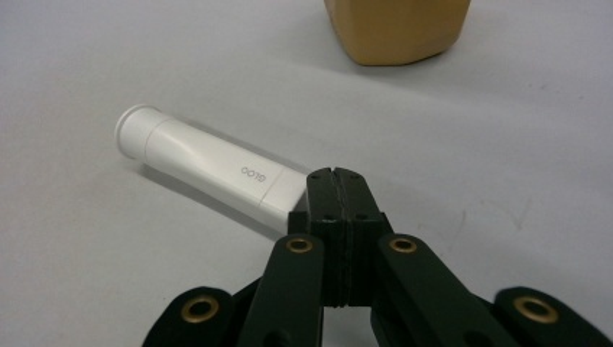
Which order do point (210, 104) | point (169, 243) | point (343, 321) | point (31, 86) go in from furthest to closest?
point (31, 86) > point (210, 104) > point (169, 243) > point (343, 321)

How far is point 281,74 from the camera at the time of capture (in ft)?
0.570

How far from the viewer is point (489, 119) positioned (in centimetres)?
13.9

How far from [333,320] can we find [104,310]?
0.275 feet

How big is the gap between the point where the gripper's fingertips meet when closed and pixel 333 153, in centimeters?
3.1

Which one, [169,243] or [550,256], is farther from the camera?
[169,243]

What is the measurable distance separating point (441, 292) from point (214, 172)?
0.301ft

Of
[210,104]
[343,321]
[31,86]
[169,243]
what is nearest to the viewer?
[343,321]

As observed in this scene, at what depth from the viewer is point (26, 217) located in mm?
142

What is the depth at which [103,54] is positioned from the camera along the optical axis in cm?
21.0

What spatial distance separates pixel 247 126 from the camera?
0.510ft

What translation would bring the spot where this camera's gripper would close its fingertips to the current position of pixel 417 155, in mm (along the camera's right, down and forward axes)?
(38, -14, 21)

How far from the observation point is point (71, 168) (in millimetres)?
156

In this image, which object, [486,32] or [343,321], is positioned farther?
[486,32]

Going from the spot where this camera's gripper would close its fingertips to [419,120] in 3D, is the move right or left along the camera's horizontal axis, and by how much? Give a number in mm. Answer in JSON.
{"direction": "right", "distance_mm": 43}

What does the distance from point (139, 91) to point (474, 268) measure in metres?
0.190

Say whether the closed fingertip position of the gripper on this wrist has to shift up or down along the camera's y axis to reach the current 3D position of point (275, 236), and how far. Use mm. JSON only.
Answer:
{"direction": "down", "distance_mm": 18}

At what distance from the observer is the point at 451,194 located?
0.121 metres

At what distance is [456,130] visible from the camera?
0.451ft

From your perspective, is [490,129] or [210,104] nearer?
[490,129]

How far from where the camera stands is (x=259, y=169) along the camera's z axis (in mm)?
117

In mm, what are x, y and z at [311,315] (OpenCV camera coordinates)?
(1, 23, 50)

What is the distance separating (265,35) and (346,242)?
16.4 cm

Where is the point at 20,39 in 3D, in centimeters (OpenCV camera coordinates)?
(-21.4, -10.0, 23.5)

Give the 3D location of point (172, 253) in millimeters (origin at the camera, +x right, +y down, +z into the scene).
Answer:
(-52, 32, 123)

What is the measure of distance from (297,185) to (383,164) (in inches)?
2.01

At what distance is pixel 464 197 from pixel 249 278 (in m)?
0.086
